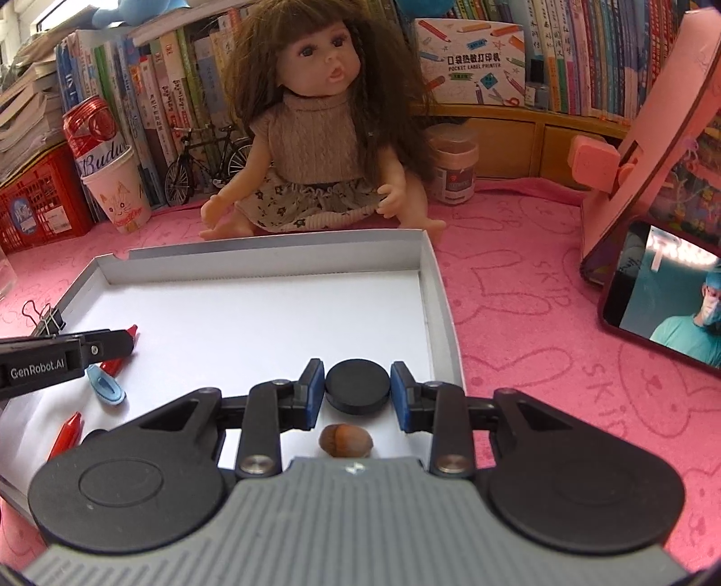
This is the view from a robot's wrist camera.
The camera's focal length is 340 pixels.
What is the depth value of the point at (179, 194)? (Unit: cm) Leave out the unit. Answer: 38
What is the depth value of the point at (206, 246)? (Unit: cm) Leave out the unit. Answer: 24
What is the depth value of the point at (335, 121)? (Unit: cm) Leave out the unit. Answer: 26
